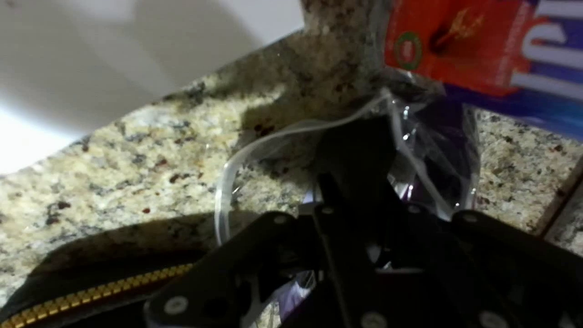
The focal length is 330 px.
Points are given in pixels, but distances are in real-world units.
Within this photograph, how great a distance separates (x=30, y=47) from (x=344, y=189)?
0.11 meters

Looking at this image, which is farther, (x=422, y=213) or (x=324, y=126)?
(x=324, y=126)

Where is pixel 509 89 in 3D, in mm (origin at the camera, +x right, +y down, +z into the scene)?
(71, -24, 109)

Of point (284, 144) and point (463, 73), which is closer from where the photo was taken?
point (463, 73)

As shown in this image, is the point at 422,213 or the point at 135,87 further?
the point at 422,213

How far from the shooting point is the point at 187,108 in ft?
0.48

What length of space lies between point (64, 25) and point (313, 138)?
124mm

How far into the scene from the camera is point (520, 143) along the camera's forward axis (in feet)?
0.66

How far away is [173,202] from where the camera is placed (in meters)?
0.16

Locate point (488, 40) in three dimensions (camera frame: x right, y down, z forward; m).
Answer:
(0.065, -0.042, 0.112)

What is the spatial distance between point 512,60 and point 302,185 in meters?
0.12

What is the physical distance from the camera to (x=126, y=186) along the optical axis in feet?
0.49

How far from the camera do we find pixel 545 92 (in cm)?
10.0

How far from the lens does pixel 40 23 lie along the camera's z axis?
7.5 centimetres

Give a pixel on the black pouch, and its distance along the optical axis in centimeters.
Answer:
(100,314), 12.8 centimeters

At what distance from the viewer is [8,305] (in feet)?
0.43

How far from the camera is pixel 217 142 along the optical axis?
159mm

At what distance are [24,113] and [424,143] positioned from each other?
0.15 metres
